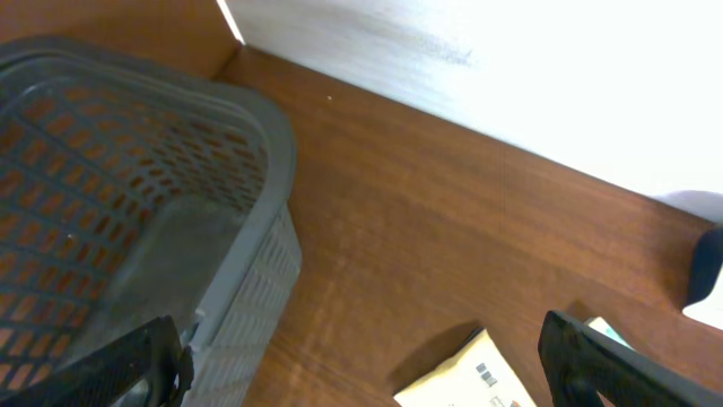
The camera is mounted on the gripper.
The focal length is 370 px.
**Question:** if the hand moves 20 inches straight ahead, does it still fall short of the grey basket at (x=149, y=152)
**Answer:** no

**Question:** lateral offset of the grey basket from the gripper fingers?
**Answer:** left: 10.1 inches

